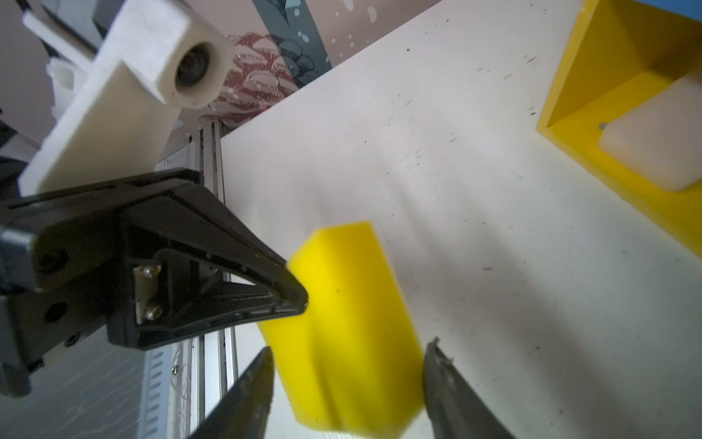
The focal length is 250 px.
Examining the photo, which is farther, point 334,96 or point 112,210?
point 334,96

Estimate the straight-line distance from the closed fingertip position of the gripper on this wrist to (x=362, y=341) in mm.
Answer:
10

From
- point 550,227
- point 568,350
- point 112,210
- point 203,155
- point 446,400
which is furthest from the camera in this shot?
point 203,155

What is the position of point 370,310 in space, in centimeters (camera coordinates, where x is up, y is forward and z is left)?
(-3.4, 9.6, -0.8)

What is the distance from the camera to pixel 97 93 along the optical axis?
0.274 ft

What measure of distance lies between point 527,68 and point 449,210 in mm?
222

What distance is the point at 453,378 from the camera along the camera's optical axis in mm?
74

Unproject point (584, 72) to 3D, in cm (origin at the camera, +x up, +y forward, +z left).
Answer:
(12.3, 22.7, -21.6)

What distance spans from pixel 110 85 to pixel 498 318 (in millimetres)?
283

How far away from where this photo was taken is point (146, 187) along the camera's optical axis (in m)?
0.114

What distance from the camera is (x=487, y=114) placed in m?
0.317

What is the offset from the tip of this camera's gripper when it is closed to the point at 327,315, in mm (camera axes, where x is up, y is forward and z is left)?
(12, 7, 8)

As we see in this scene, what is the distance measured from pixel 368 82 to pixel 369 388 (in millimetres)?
435

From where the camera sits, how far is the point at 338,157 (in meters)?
0.371

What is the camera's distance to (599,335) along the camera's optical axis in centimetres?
19.3

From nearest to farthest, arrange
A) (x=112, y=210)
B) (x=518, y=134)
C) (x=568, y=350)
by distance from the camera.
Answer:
1. (x=112, y=210)
2. (x=568, y=350)
3. (x=518, y=134)

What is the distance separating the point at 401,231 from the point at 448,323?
0.327 feet

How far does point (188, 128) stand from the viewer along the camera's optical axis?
54.0 cm

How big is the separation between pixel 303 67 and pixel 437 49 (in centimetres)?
27.5

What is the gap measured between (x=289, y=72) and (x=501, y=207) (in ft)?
1.575

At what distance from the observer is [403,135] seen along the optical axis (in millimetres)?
348

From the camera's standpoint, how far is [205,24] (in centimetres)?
9.2

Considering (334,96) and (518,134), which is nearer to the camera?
(518,134)

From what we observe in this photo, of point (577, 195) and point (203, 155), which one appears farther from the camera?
point (203, 155)

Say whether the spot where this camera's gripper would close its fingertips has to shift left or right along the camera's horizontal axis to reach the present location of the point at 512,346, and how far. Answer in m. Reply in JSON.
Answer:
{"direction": "right", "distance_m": 0.137}

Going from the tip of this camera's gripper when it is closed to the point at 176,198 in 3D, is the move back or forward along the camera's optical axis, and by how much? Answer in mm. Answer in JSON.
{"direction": "forward", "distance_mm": 22}

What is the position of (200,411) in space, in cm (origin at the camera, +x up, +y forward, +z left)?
(-20.0, 27.0, 16.4)
